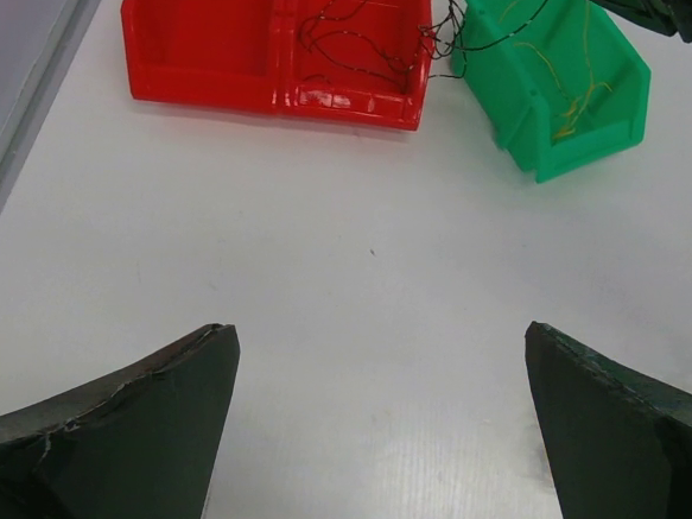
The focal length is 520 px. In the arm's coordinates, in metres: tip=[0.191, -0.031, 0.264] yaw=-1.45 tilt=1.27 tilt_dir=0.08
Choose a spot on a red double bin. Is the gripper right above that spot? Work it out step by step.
Red double bin: at (233, 46)
Going straight down, the gripper lands at: (339, 424)
Gap right in the image ≈ -0.113 m
Gap up in the image ≈ 0.336 m
Image right, in the arm's axes = (cos(yaw), sin(yaw)) = (cos(-1.45), sin(-1.45)) = (0.121, -0.993)
Image up, in the arm's axes = (-sin(yaw), cos(yaw)) = (0.993, 0.121)
Move = gap right · image right + gap up · image up = -0.113 · (0.121, -0.993) + 0.336 · (0.993, 0.121) = (0.320, 0.153) m
Goal = tip + move = (0.191, -0.031) + (0.320, 0.153) = (0.511, 0.122) m
Distance to move = √(0.320² + 0.153²) = 0.355 m
Lined up (within 0.02 m)? 0.355 ≥ 0.02, so no
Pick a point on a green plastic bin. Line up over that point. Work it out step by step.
Green plastic bin: at (544, 141)
Going straight down, the gripper lands at: (339, 424)
Gap right in the image ≈ 0.157 m
Gap up in the image ≈ 0.223 m
Image right, in the arm's axes = (cos(yaw), sin(yaw)) = (cos(-1.45), sin(-1.45)) = (0.121, -0.993)
Image up, in the arm's axes = (-sin(yaw), cos(yaw)) = (0.993, 0.121)
Move = gap right · image right + gap up · image up = 0.157 · (0.121, -0.993) + 0.223 · (0.993, 0.121) = (0.240, -0.129) m
Goal = tip + move = (0.191, -0.031) + (0.240, -0.129) = (0.431, -0.160) m
Distance to move = √(0.240² + (-0.129)²) = 0.272 m
Lined up before the move (within 0.02 m)? 0.272 ≥ 0.02, so no
